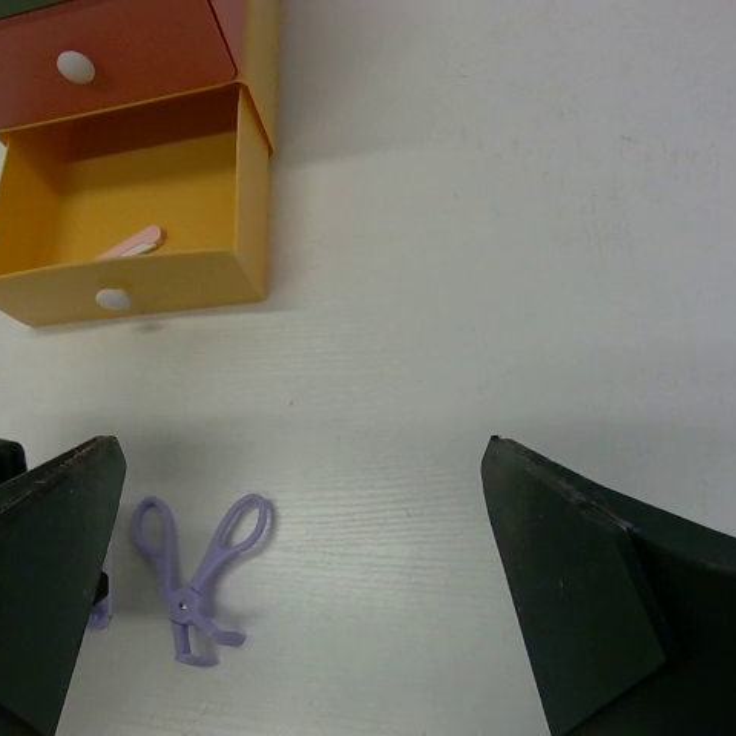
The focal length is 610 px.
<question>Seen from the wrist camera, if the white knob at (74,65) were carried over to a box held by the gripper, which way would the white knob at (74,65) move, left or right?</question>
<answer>Right</answer>
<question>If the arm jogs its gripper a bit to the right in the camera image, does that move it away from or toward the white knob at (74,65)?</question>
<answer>Away from</answer>
